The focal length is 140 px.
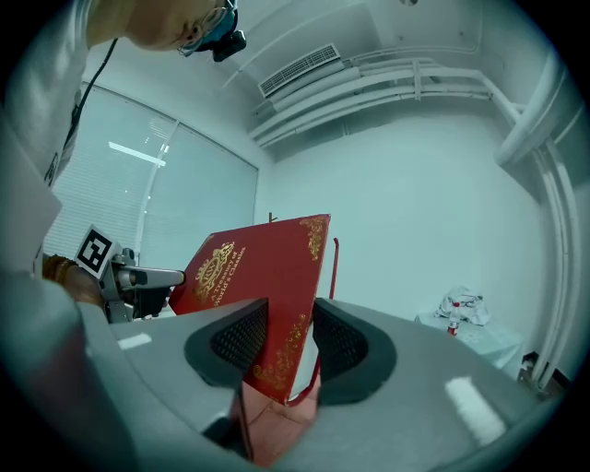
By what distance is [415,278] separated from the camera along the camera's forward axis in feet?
2.90

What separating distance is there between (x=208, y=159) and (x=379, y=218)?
1711mm

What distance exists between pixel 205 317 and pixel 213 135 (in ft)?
5.75

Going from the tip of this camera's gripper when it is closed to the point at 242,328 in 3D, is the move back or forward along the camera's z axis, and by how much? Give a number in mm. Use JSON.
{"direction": "back", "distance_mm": 32}

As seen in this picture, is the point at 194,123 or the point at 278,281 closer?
the point at 278,281

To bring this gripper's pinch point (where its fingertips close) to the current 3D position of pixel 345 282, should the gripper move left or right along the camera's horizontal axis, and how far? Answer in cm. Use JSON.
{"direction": "right", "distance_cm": 48.8}

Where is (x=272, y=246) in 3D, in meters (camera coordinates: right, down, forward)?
(-0.021, 0.015, 0.142)

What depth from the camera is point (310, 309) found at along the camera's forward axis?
3.97 inches

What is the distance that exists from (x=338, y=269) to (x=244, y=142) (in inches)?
72.53

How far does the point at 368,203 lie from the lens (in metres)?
1.20

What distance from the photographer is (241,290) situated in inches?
4.94

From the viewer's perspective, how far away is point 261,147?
69.74 inches

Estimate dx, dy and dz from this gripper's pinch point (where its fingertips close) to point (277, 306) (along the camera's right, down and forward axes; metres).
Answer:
(-0.006, 0.009, 0.002)

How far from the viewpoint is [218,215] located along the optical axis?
1.26m

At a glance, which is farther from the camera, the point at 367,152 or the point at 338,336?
the point at 367,152

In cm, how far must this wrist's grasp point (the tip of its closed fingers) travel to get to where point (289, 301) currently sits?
0.7

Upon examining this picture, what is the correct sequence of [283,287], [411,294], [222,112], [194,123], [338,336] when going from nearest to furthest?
[338,336]
[283,287]
[411,294]
[194,123]
[222,112]

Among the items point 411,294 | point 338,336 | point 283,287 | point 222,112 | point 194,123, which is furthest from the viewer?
point 222,112

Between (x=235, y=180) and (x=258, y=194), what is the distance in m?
0.35

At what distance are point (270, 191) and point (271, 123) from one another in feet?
2.85

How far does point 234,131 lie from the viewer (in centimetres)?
141.0

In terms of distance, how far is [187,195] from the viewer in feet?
3.32

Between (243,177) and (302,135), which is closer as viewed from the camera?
(243,177)

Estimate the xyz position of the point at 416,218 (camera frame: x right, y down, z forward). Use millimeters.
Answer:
(1037, -112, 947)

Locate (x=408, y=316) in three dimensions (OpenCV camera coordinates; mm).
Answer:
(961, 701, 852)

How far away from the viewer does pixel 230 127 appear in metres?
1.36

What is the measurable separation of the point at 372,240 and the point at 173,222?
65.86 inches
